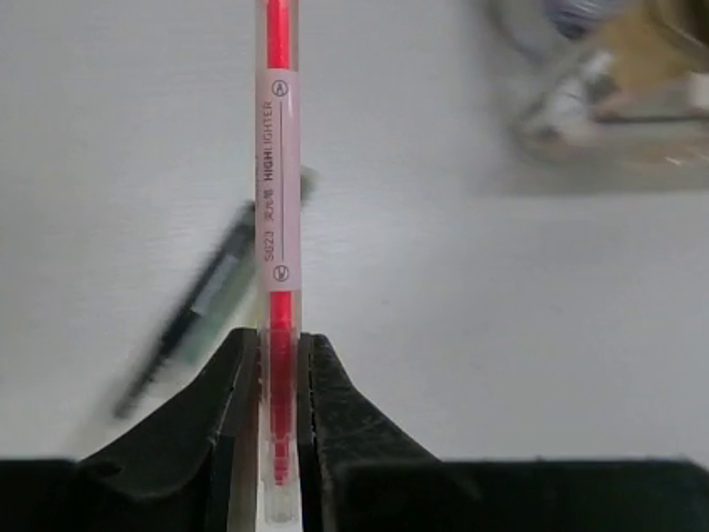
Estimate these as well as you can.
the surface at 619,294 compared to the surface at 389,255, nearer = The surface at 389,255
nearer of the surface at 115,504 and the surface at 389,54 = The surface at 115,504
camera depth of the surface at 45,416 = 250 mm
